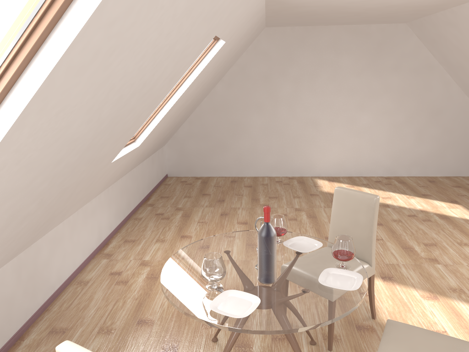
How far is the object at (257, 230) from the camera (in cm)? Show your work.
Endpoints: (261, 216), (255, 268)
Actual size ≈ 30.7 cm
Size in pixels = √((261 − 255)² + (268 − 216)²) = 52 px
Focal length ≈ 410 px
Distance = focal length × actual size ÷ size in pixels = 410 × 30.7 ÷ 52 = 242.1 cm
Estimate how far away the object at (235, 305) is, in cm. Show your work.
Endpoints: (214, 298), (255, 309)
Actual size ≈ 21.2 cm
Size in pixels = √((255 − 214)² + (309 − 298)²) = 42 px
Distance = focal length × actual size ÷ size in pixels = 410 × 21.2 ÷ 42 = 207.0 cm
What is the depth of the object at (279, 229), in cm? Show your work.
Endpoints: (273, 214), (282, 242)
Actual size ≈ 20.3 cm
Size in pixels = √((282 − 273)² + (242 − 214)²) = 29 px
Distance = focal length × actual size ÷ size in pixels = 410 × 20.3 ÷ 29 = 287.0 cm
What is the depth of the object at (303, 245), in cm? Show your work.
Endpoints: (283, 242), (322, 244)
Actual size ≈ 26.1 cm
Size in pixels = √((322 − 283)² + (244 − 242)²) = 39 px
Distance = focal length × actual size ÷ size in pixels = 410 × 26.1 ÷ 39 = 274.4 cm
